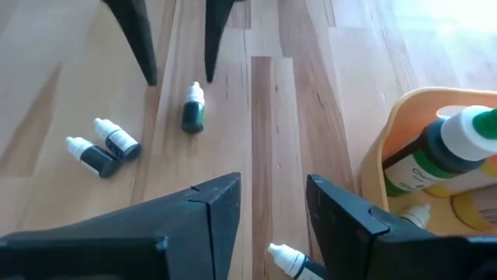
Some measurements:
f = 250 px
[request] If the photo were cut vertically halfway between the white-capped bottle at pixel (125, 147) and the yellow-orange bottle at pixel (475, 202), would the yellow-orange bottle at pixel (475, 202) be on the left or right piece?
[reply] Right
[request] Turned upside down, would this picture show the white-capped bottle at pixel (125, 147) on the gripper's left?
[reply] No
[request] Is more or less of the dark bottle at pixel (102, 163) found on the photo's right half than on its left half?
[reply] Less
[request] If the photo were rotated 90 degrees counterclockwise, would the yellow-orange bottle at pixel (475, 202) appear above or below the dark bottle at pixel (102, 163)?
[reply] Above
